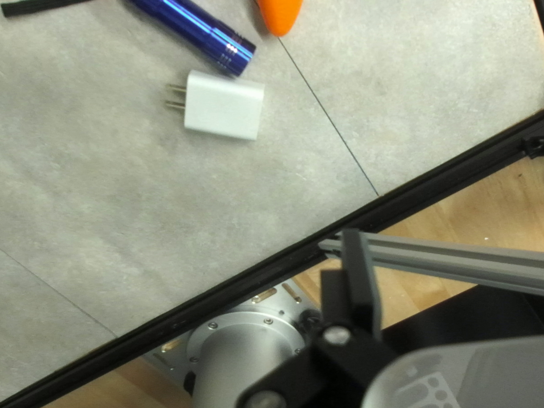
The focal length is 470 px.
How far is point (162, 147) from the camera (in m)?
0.36
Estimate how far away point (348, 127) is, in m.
0.37
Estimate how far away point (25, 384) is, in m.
0.51
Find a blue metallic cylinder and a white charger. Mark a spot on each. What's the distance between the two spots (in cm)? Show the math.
Blue metallic cylinder: at (183, 20), depth ≈ 29.9 cm
White charger: at (223, 100), depth ≈ 32.2 cm
Offset in the image plane ≈ 4.9 cm
Depth offset = 32.2 - 29.9 = 2.3 cm
Total distance = sqrt(offset in the image plane^2 + depth offset^2) = sqrt(4.9^2 + 2.3^2) = 5.4 cm
